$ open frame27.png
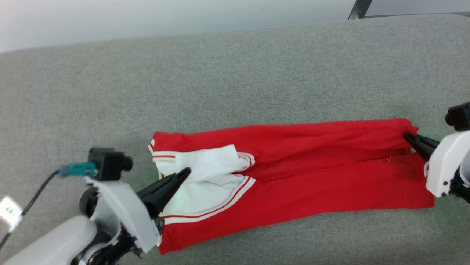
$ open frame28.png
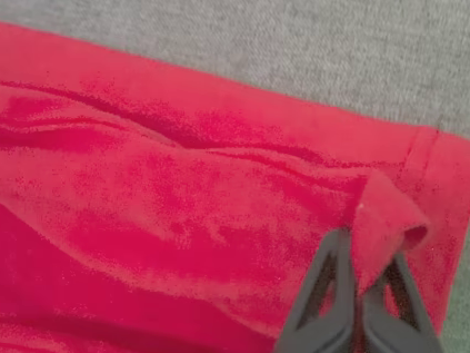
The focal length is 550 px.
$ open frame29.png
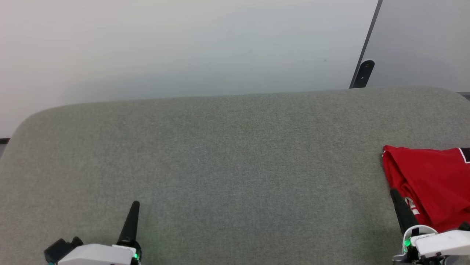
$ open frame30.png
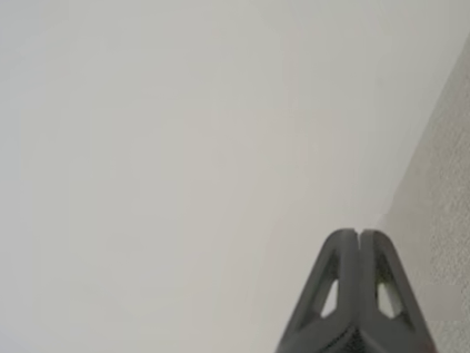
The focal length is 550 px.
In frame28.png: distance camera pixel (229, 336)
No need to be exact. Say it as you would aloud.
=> Thirteen centimetres.
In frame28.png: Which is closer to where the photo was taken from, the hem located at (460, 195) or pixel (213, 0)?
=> The hem located at (460, 195).
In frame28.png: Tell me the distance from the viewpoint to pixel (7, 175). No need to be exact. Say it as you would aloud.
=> Fifteen centimetres.
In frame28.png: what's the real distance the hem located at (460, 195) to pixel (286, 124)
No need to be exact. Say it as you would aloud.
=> Five centimetres.
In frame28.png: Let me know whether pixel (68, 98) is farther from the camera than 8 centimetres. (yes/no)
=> Yes.
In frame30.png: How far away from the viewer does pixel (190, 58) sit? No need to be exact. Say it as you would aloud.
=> Fifty-nine centimetres.
